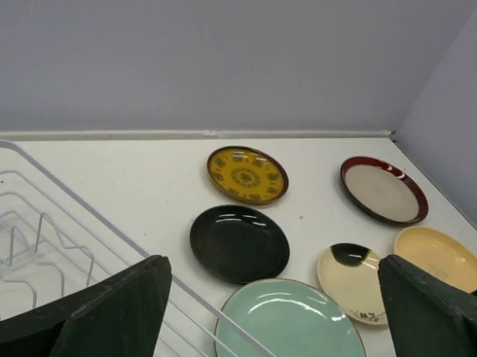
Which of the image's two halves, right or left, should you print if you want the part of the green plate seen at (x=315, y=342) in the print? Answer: right
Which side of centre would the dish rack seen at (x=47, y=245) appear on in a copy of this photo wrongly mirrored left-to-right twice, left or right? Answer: left
